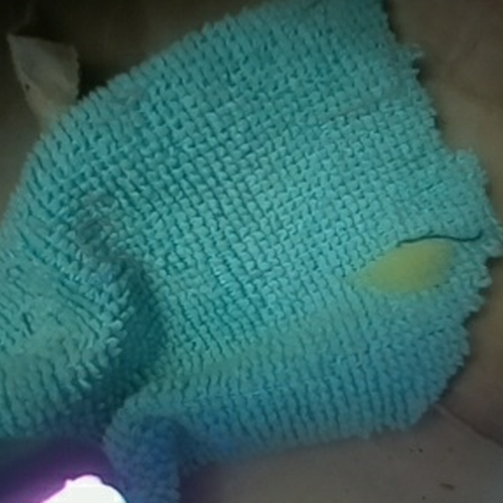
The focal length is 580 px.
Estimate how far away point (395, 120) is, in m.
0.10
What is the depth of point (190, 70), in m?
0.10
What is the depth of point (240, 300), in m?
0.11
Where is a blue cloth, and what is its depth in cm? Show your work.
Pixel: (186, 307)
Endpoints: (71, 108), (358, 435)
Size in the image = √((358 − 71)² + (435 − 108)²) = 435 px
Actual size ≈ 7.6 cm
Depth = focal length × actual size / size in the image = 580 × 7.6 / 435 = 10.1 cm
